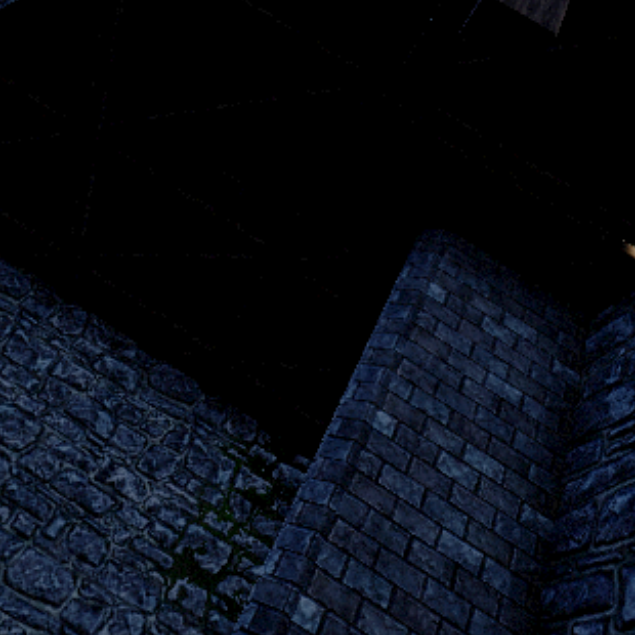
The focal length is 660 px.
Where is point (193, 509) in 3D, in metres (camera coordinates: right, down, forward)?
(-2.00, 2.91, 10.75)

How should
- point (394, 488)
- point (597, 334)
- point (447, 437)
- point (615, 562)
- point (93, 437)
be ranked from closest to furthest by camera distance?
point (615, 562) → point (394, 488) → point (447, 437) → point (597, 334) → point (93, 437)

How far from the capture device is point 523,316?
21.6ft

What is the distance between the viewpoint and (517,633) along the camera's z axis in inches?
200

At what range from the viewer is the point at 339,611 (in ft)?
15.3

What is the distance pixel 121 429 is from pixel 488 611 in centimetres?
727

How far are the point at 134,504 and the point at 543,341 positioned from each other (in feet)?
22.5

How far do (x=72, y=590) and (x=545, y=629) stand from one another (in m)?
6.99

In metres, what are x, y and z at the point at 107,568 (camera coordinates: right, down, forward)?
(-3.08, 3.53, 9.91)

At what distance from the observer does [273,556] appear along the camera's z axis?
4.86m

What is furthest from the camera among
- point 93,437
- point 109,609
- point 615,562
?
point 93,437

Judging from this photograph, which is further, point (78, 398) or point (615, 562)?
point (78, 398)

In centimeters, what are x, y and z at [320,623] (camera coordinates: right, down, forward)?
(-1, 192, 458)

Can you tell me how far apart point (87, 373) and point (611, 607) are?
8680 millimetres

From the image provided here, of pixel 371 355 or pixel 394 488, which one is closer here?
pixel 394 488

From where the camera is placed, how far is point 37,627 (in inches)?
365

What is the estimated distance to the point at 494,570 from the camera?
523 cm

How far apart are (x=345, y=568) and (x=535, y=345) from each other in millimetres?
2889

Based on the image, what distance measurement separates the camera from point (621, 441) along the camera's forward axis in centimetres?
535

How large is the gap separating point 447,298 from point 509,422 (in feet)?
3.99

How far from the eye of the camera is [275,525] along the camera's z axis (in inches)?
438

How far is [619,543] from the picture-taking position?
4780 millimetres

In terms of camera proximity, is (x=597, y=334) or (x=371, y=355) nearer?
(x=371, y=355)
